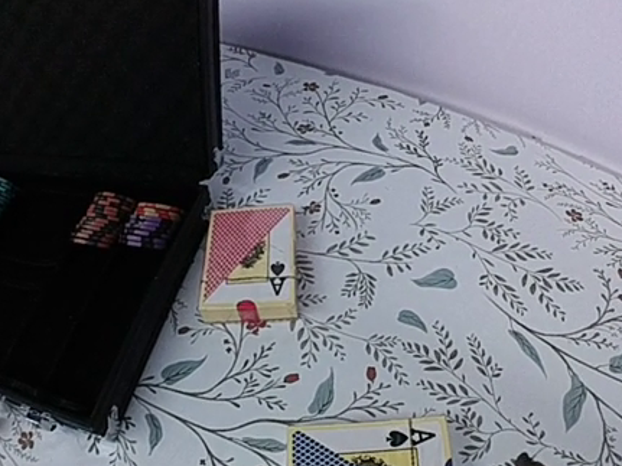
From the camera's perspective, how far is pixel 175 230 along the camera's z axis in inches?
14.08

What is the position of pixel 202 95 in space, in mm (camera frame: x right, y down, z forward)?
(-78, -100, 345)

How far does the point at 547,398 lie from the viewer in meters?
0.276

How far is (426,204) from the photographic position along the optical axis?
39.2cm

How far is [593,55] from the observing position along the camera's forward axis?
1.207 feet

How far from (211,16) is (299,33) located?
0.252 meters

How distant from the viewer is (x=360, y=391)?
0.956 ft

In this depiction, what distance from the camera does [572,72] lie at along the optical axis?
0.392m

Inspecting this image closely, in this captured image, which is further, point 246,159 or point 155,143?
point 246,159

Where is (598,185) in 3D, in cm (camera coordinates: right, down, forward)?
(26.1, -4.5, 39.5)

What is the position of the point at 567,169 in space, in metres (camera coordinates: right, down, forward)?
(0.236, -0.060, 0.409)

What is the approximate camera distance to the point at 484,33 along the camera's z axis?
421 millimetres

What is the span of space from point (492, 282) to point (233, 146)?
0.869ft

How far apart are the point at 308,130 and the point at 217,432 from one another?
29.2 centimetres

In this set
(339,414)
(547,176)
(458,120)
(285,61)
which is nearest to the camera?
(339,414)

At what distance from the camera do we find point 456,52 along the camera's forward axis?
0.453 m

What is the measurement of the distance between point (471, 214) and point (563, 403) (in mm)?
167

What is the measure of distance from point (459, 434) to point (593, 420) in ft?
0.300

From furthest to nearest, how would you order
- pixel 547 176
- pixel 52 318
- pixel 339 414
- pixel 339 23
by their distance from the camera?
1. pixel 339 23
2. pixel 547 176
3. pixel 52 318
4. pixel 339 414

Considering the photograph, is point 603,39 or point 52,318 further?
point 603,39

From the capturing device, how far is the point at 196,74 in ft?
1.102

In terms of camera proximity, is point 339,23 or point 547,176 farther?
point 339,23

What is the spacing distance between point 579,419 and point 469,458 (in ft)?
0.256
